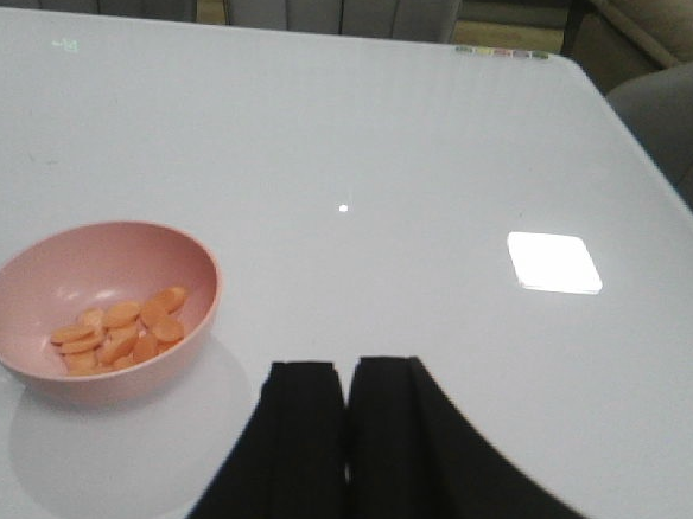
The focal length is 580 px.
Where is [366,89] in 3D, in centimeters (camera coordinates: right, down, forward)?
(2.4, -21.2, 72.3)

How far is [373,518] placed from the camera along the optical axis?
7.9 cm

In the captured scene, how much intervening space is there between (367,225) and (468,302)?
0.12 m

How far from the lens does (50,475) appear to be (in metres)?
0.32

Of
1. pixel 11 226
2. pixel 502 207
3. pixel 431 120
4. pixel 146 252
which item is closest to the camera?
pixel 146 252

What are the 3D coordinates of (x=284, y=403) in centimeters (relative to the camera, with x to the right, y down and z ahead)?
(-1.1, 2.5, 10.1)

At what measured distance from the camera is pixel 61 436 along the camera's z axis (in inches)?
13.26

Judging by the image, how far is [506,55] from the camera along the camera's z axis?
2.785ft

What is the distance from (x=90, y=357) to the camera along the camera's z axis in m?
0.37

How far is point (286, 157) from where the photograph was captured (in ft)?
1.94

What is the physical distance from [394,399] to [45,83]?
2.283 feet

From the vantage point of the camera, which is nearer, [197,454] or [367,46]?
[197,454]

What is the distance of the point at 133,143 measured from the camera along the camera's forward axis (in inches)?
22.87

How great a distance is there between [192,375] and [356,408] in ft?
0.97

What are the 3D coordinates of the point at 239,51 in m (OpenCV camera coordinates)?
(-0.144, -0.280, 0.779)

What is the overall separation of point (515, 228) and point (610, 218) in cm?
10.0

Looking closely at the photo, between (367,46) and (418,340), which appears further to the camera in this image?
(367,46)

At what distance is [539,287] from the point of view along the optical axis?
0.47 meters

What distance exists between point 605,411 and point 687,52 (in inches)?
43.16

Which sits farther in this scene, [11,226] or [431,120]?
[431,120]

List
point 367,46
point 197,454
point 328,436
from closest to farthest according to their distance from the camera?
point 328,436, point 197,454, point 367,46

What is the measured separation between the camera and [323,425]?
0.313ft

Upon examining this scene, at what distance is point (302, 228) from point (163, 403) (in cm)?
19.9
